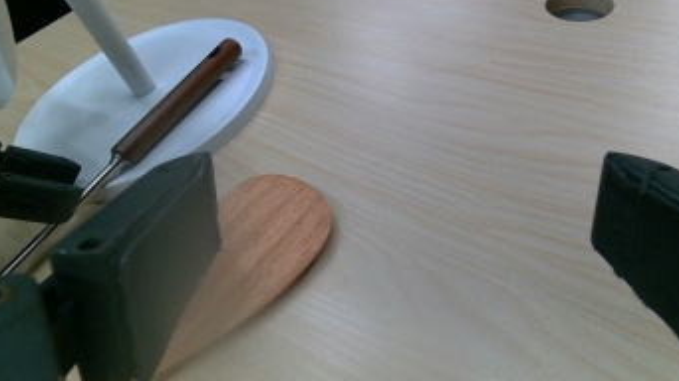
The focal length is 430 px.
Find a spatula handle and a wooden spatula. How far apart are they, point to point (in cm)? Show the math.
Spatula handle: at (189, 90), depth: about 31.2 cm
Wooden spatula: at (274, 213), depth: about 24.0 cm
Gap in the image plane: about 10.9 cm
Depth gap = 31.2 - 24.0 = 7.2 cm
Total distance = sqrt(gap in the image plane^2 + depth gap^2) = sqrt(10.9^2 + 7.2^2) = 13.1 cm
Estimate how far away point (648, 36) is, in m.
0.30
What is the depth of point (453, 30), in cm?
34.3
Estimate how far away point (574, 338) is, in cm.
17.5
